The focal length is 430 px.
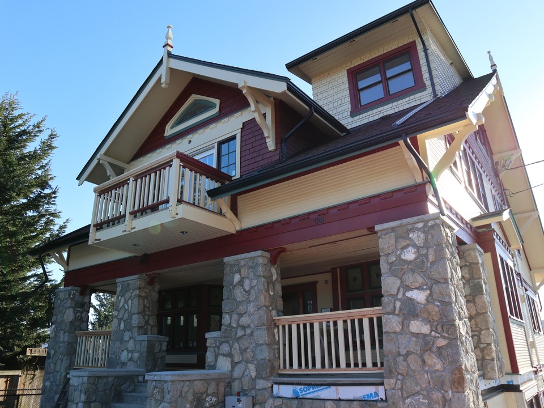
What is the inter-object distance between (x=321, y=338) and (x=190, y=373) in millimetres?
3551

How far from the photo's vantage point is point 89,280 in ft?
37.4

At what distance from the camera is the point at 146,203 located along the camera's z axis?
8.20 m

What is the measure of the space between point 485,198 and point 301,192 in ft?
22.0

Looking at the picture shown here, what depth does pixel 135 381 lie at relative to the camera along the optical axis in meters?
8.60

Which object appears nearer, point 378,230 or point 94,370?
point 378,230

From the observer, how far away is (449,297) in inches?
222

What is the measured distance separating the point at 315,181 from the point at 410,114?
2134mm

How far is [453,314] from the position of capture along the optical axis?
218 inches

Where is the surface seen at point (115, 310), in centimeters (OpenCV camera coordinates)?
(-361, 245, 988)

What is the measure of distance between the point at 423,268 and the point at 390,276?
1.55 feet

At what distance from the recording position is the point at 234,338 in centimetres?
754

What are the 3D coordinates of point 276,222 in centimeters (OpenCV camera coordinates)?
(9, 35, 788)

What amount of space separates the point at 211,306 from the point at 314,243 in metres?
5.51

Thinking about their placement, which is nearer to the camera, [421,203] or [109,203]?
[421,203]

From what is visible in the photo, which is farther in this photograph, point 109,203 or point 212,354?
point 109,203

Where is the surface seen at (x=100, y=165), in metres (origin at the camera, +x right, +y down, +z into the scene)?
(-4.86, -1.08, 12.12)

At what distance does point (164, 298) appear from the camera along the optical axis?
1299cm

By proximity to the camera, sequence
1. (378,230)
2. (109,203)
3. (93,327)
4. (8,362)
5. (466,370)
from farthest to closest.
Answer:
(93,327) > (8,362) > (109,203) > (378,230) > (466,370)

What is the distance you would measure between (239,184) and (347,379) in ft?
11.6

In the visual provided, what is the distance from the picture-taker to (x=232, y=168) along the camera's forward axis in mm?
9804

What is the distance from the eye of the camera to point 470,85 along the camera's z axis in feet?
34.8

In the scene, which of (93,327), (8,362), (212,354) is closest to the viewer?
(212,354)
